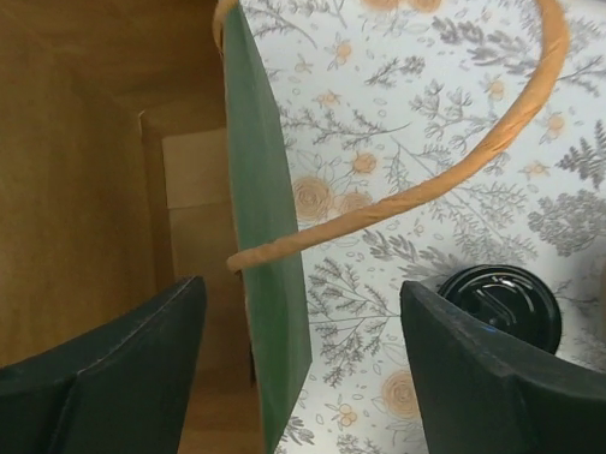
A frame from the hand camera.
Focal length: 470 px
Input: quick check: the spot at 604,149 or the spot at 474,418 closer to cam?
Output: spot at 474,418
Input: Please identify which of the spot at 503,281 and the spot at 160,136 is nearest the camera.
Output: spot at 503,281
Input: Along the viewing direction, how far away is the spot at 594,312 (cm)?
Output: 37.8
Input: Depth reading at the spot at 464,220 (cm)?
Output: 39.7
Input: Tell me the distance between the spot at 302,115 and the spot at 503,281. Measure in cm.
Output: 21.8
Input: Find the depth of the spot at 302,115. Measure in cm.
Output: 42.4
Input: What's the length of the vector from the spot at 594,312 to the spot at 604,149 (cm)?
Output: 13.8
